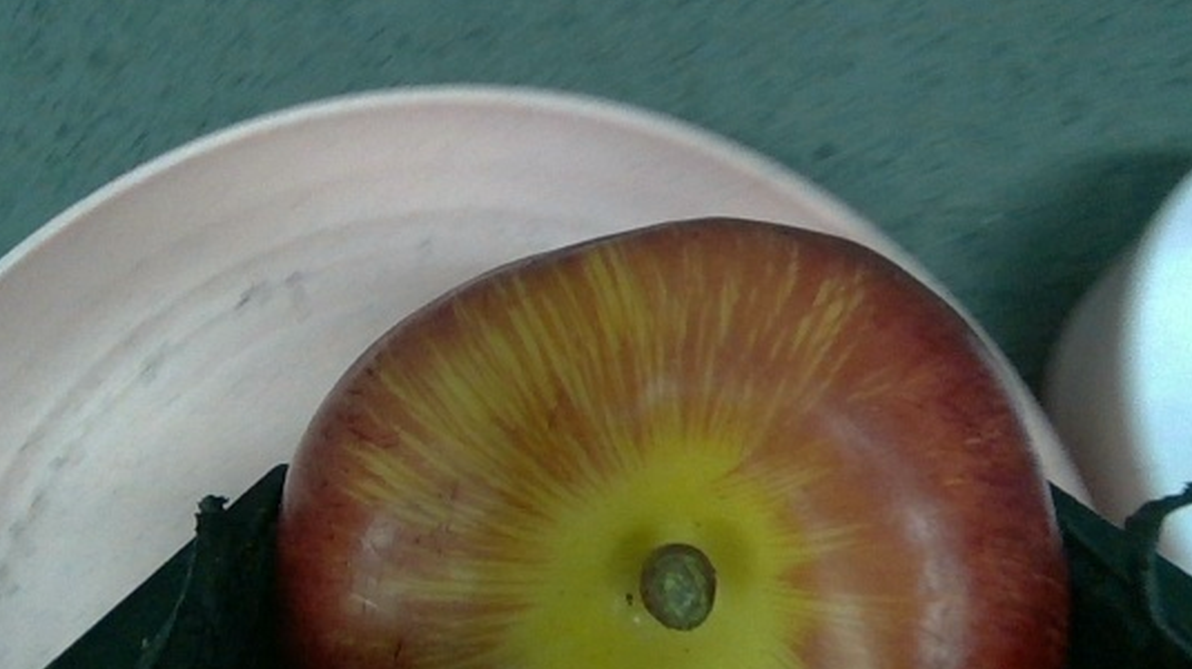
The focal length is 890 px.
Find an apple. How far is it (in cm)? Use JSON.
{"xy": [673, 560], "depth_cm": 7.0}
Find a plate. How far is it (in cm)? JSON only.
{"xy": [148, 357], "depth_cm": 16.5}
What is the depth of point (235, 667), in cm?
8.0
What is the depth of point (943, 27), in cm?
21.7
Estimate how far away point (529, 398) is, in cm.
7.5
